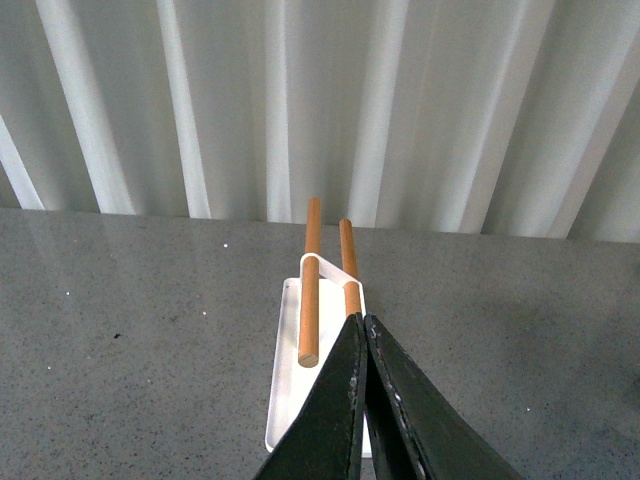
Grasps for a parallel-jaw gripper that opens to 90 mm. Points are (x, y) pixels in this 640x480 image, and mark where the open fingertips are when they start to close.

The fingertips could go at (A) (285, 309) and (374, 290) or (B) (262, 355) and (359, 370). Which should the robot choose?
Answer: A

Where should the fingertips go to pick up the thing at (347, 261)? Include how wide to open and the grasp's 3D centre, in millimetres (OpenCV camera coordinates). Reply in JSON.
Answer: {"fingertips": [[288, 288], [368, 301]], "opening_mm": 74, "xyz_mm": [8, 44, 362]}

